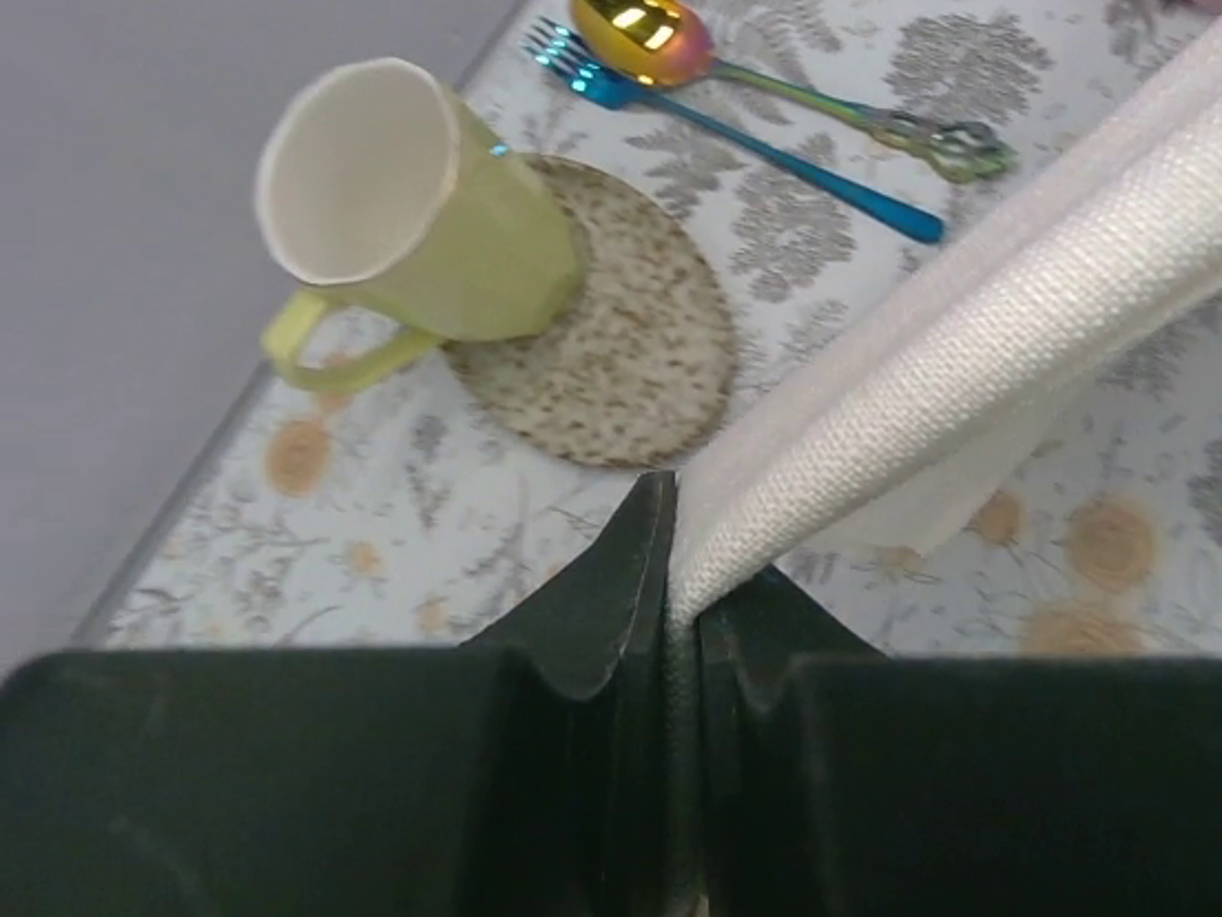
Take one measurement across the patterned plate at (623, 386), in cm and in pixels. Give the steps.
Real size: about 11.3 cm
Opposite edges: (553, 453), (659, 210)
Size in pixels = sqrt((659 - 553)^2 + (453 - 210)^2) = 265 px
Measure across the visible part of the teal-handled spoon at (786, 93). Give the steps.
Real size: about 19.6 cm
Opposite edges: (571, 5), (989, 176)
Size in pixels = sqrt((989 - 571)^2 + (176 - 5)^2) = 452 px
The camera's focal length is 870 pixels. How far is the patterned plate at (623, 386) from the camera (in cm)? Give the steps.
Distance from the camera = focal length * real size / size in pixels = 870 * 11.3 / 265 = 37.1 cm
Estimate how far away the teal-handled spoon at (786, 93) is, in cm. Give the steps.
Distance from the camera = focal length * real size / size in pixels = 870 * 19.6 / 452 = 37.7 cm
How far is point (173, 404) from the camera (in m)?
0.425
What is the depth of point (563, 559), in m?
0.365
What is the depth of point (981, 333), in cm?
8.1
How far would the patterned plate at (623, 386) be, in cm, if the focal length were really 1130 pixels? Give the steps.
Distance from the camera = focal length * real size / size in pixels = 1130 * 11.3 / 265 = 48.2 cm
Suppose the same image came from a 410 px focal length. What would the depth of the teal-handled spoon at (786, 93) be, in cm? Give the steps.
Distance from the camera = focal length * real size / size in pixels = 410 * 19.6 / 452 = 17.8 cm
